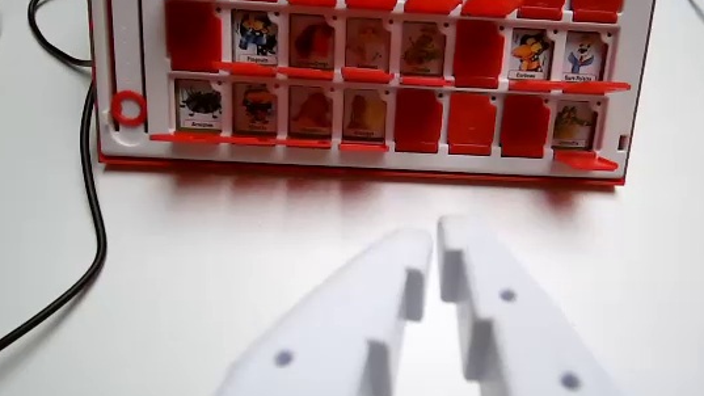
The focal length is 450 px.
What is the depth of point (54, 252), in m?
0.232
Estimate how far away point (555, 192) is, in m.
0.279
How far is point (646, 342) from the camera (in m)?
0.228
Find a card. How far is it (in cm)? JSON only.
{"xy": [256, 30], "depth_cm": 25.0}
